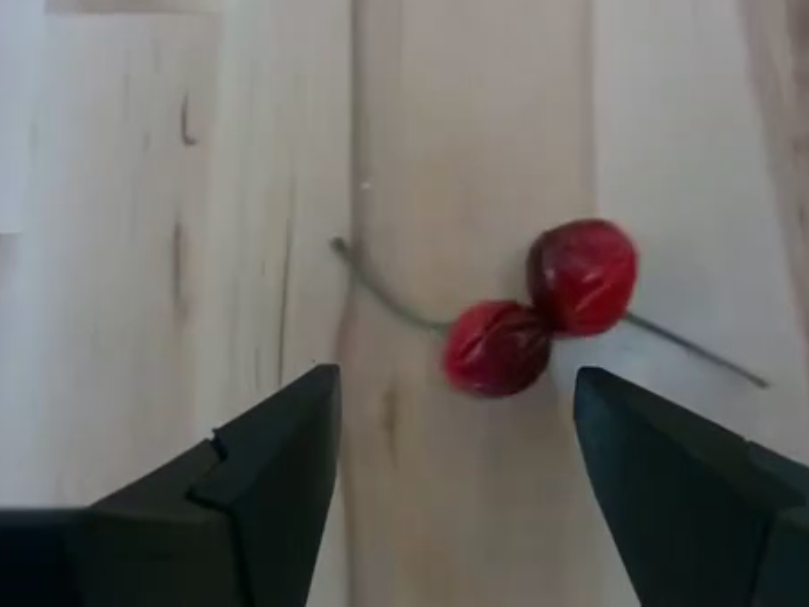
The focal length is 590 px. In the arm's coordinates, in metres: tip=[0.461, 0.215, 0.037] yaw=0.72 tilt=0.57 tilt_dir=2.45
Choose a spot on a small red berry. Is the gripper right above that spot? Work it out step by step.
Small red berry: at (496, 355)
Where the gripper would land: (461, 391)
Offset right in the image ≈ 0.007 m
Offset up in the image ≈ 0.007 m
Image right, in the arm's axes = (cos(yaw), sin(yaw)) = (cos(0.72), sin(0.72)) = (0.752, 0.659)
Image up, in the arm's axes = (-sin(yaw), cos(yaw)) = (-0.659, 0.752)
Move = offset right × image right + offset up × image up = 0.007 × (0.752, 0.659) + 0.007 × (-0.659, 0.752) = (0.001, 0.010) m
Target = tip + move = (0.461, 0.215) + (0.001, 0.010) = (0.462, 0.225) m
Distance to move = √(0.001² + 0.010²) = 0.010 m
Lined up (within 0.02 m)? 0.010 < 0.02, so yes
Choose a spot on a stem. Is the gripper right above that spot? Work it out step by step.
Stem: at (339, 245)
Where the gripper would land: (461, 391)
Offset right in the image ≈ -0.026 m
Offset up in the image ≈ 0.032 m
Image right, in the arm's axes = (cos(yaw), sin(yaw)) = (cos(0.72), sin(0.72)) = (0.752, 0.659)
Image up, in the arm's axes = (-sin(yaw), cos(yaw)) = (-0.659, 0.752)
Move = offset right × image right + offset up × image up = -0.026 × (0.752, 0.659) + 0.032 × (-0.659, 0.752) = (-0.041, 0.007) m
Target = tip + move = (0.461, 0.215) + (-0.041, 0.007) = (0.420, 0.222) m
Distance to move = √((-0.041)² + 0.007²) = 0.042 m
Lined up (within 0.02 m)? 0.042 ≥ 0.02, so no
